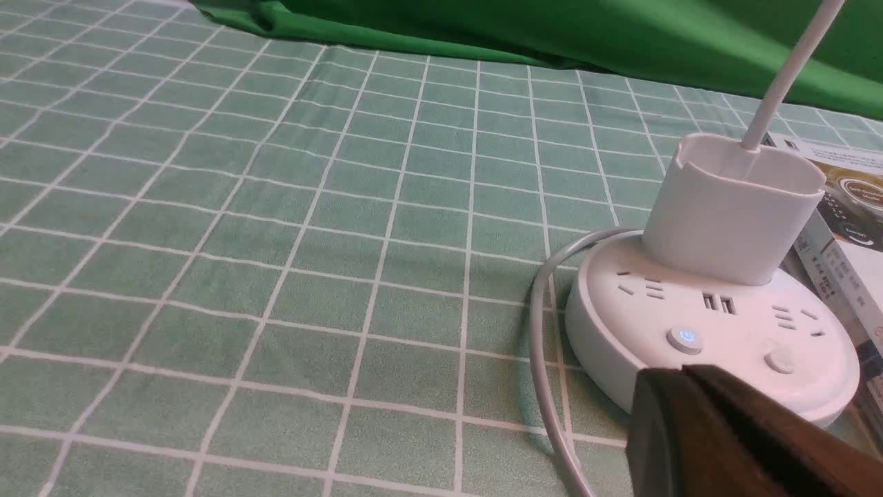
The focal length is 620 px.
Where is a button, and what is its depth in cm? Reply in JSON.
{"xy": [685, 339], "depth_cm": 27.7}
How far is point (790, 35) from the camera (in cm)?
59.8
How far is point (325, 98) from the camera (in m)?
0.50
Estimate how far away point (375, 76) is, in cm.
55.3
